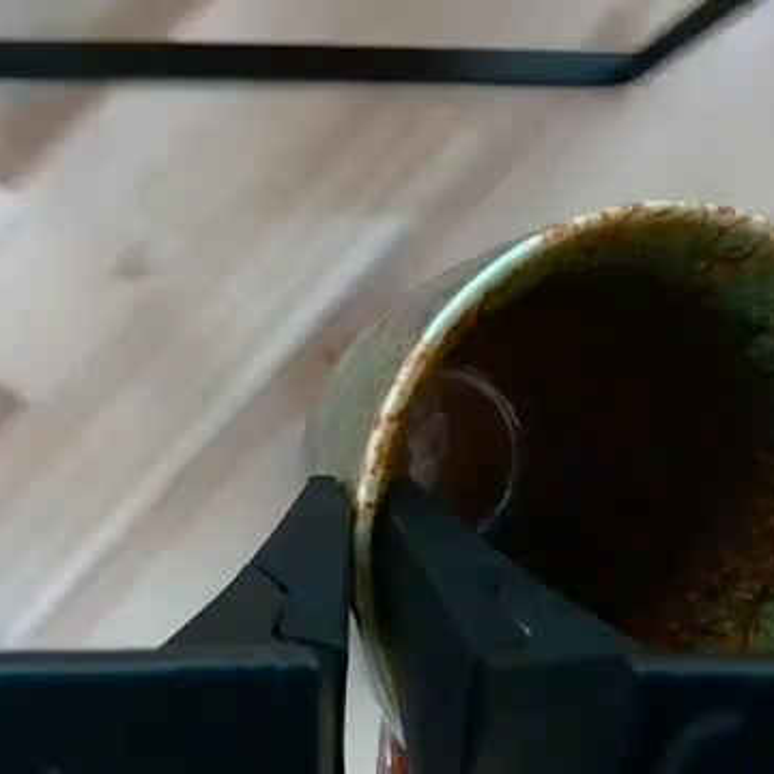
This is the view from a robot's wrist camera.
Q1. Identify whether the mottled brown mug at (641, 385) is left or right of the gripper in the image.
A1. right

